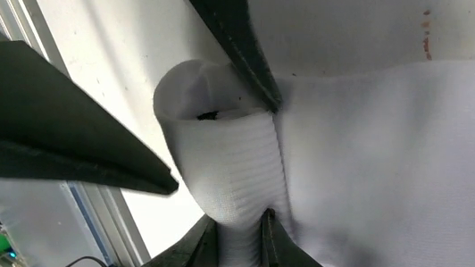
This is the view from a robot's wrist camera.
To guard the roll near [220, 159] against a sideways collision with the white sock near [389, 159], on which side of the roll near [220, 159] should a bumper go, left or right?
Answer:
right
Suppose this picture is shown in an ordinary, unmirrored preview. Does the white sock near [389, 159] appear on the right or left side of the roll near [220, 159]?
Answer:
right
